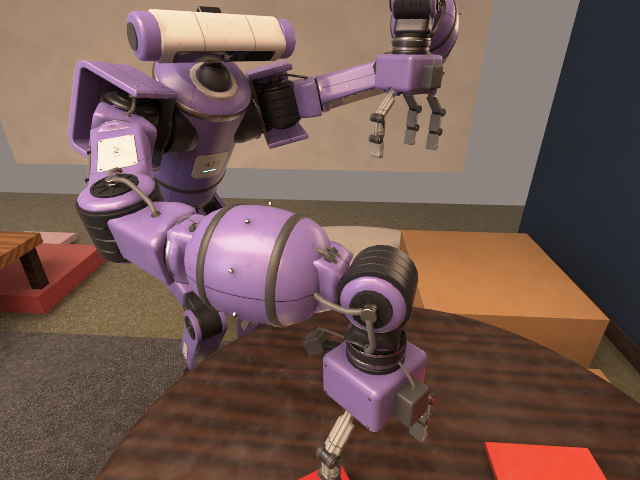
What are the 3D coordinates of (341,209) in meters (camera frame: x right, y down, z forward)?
(0.166, -0.236, 2.919)

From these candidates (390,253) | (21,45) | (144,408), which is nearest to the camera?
(390,253)

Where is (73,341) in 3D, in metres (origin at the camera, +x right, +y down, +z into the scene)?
(-1.037, 0.427, 1.587)

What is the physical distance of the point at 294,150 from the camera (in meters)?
3.786

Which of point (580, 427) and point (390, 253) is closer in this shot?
point (390, 253)

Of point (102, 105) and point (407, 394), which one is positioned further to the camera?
point (102, 105)

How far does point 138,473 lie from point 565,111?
7.815ft

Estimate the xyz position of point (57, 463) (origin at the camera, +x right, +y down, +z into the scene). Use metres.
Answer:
(-0.781, 0.665, 1.122)

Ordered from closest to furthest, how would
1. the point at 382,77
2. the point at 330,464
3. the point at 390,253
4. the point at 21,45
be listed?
1. the point at 390,253
2. the point at 330,464
3. the point at 382,77
4. the point at 21,45

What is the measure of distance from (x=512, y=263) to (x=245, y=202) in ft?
6.816

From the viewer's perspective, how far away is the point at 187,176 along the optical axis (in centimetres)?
97.3

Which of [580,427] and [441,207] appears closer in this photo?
[580,427]

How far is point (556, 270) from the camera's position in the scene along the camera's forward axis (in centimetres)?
151.6

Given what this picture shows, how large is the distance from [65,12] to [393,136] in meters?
3.165

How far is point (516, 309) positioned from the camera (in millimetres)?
1289

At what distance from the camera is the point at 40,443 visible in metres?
1.178

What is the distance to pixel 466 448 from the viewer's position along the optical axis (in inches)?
26.88

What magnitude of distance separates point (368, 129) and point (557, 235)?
2.077m

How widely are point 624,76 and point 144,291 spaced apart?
2.410 meters

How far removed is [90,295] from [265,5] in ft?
8.986

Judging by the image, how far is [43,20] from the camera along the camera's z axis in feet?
11.154

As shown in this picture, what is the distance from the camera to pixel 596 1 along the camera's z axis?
1789mm

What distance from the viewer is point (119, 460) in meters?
0.662
